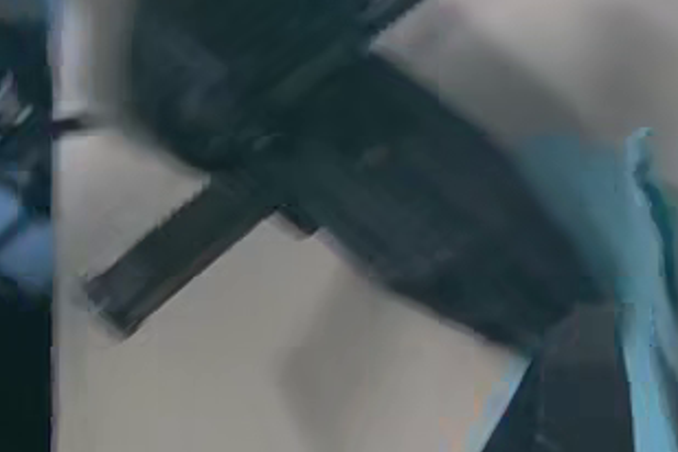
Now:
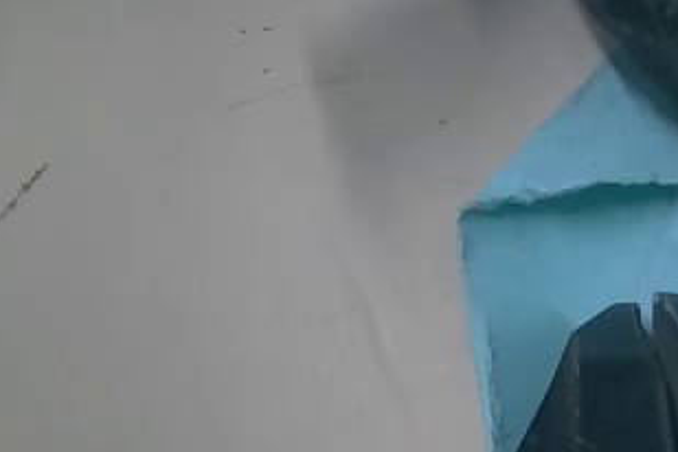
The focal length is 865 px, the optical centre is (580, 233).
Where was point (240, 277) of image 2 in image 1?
out of view
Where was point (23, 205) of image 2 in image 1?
out of view
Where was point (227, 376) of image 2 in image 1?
out of view
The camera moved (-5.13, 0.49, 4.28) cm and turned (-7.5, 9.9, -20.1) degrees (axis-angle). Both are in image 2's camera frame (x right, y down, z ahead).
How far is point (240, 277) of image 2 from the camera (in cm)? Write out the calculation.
Same point in image 1: out of view, so can't triangulate
Depth ≈ 13.4 cm
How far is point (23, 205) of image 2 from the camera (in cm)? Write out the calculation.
Same point in image 1: out of view, so can't triangulate
Depth ≈ 15.2 cm
